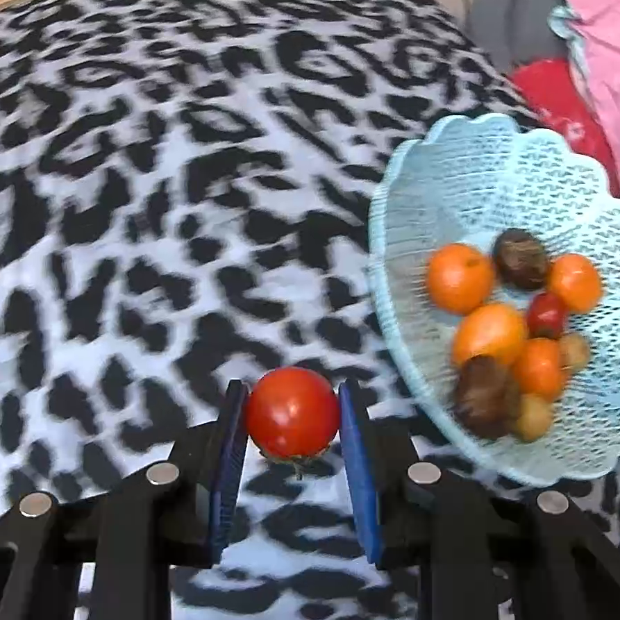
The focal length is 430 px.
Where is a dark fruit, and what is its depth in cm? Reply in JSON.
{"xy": [518, 255], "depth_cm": 23.2}
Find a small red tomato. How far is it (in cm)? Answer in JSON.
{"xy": [291, 415], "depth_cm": 10.6}
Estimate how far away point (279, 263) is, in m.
0.24
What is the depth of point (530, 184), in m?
0.26
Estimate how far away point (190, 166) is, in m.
0.25
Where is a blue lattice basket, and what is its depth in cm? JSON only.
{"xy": [480, 177], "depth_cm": 25.5}
